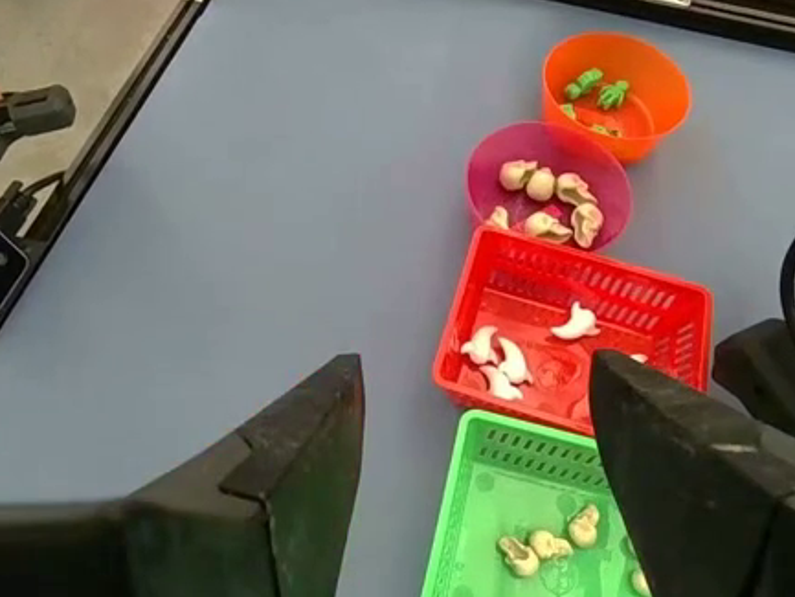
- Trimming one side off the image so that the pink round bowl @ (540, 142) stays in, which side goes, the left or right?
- left
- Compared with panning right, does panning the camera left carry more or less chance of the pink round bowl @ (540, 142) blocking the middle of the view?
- less
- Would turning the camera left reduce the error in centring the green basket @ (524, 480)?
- no
